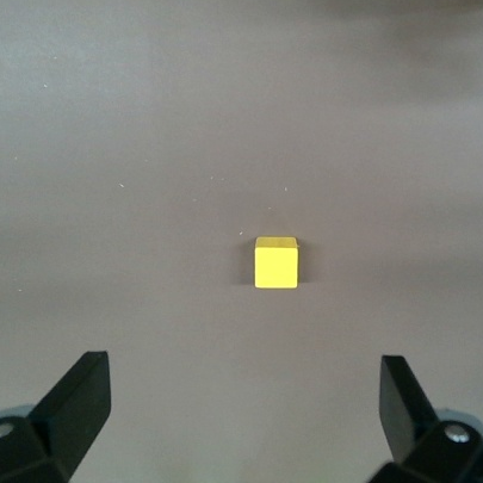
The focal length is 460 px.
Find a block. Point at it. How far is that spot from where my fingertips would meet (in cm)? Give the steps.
Where the fingertips would meet: at (249, 366), depth ≈ 16.4 cm
Block: at (278, 264), depth ≈ 53.2 cm
Ahead = object depth − fingertip depth = 53.2 − 16.4 = 36.8 cm
Right of the fingertips ≈ 0.9 cm
Down from the fingertips ≈ 1.6 cm
Total distance = √(ahead² + right² + down²) = √(36.8² + 0.9² + 1.6²) = 36.8 cm
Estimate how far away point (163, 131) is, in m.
0.550
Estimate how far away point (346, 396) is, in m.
0.622
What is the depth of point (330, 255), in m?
0.583
